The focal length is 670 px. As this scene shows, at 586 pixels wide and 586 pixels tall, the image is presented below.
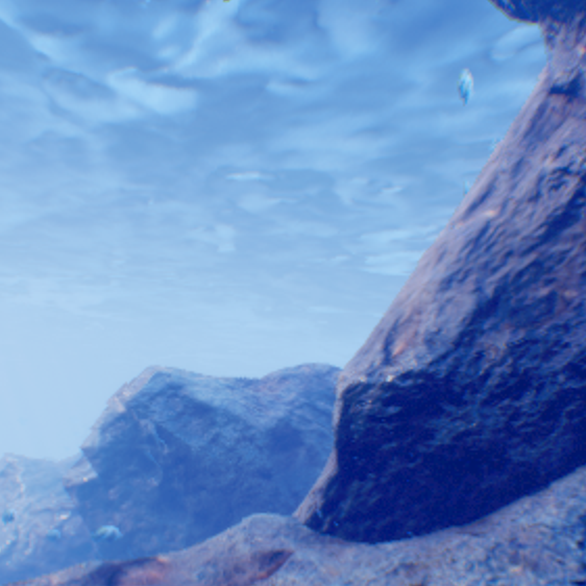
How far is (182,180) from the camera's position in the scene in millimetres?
23016

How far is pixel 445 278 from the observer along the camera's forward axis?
5.76 meters

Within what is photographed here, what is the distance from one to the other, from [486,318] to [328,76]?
485 inches

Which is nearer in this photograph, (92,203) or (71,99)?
(71,99)

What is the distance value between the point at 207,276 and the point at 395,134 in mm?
18710

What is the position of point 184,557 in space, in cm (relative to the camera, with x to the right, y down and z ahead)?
(-107, 261, 616)

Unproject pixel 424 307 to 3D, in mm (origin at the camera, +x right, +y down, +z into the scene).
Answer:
(1049, 165, 5663)

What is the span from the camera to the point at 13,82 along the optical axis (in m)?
17.1

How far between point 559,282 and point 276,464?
18.0ft

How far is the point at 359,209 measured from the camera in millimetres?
25100

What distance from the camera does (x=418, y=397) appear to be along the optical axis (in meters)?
5.34

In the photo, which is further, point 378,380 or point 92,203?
point 92,203

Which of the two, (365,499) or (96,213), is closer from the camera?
(365,499)

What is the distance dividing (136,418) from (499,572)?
7163mm

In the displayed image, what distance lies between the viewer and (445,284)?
568cm

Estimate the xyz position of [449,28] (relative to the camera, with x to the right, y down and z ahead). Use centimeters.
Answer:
(300, -510, 1470)

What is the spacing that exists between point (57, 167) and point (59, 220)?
5849 mm

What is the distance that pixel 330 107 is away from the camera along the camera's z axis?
58.9 feet

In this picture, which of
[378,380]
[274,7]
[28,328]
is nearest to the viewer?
[378,380]

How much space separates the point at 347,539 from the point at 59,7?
41.7 ft

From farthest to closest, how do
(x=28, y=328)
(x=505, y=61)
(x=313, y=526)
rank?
(x=28, y=328) > (x=505, y=61) > (x=313, y=526)

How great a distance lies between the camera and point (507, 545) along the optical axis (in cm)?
424

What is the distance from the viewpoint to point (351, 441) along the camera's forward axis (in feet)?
18.4
